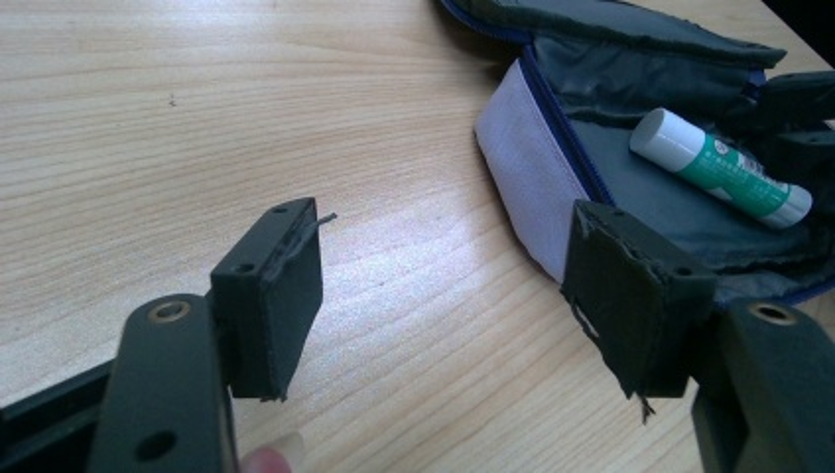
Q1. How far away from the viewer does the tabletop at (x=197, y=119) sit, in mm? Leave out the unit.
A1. 159

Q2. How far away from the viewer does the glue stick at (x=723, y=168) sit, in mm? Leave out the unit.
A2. 221

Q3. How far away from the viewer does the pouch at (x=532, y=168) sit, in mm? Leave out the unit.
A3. 171

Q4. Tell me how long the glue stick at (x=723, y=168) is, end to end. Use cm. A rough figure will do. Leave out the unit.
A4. 10

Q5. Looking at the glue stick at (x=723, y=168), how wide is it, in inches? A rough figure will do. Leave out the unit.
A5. 1

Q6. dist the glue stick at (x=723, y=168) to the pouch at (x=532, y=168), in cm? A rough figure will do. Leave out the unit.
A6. 12

